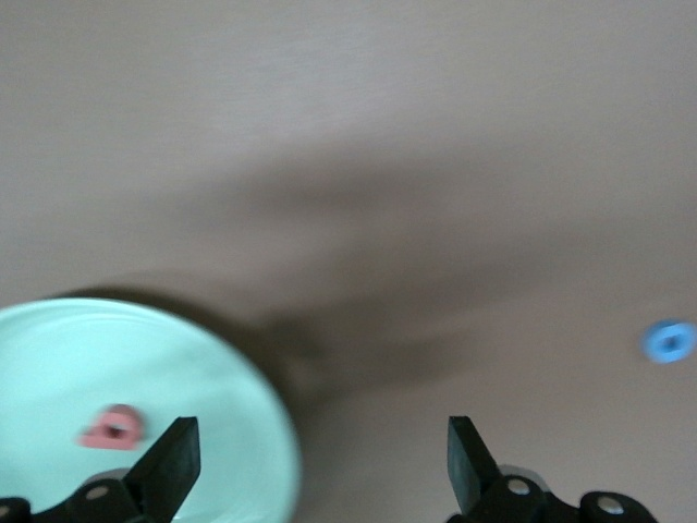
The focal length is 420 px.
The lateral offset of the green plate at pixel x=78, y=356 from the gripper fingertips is 13.5 centimeters to the left.
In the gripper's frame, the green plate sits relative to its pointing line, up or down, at 0.9 centimeters up.
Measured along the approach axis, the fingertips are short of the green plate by 5.9 centimeters.
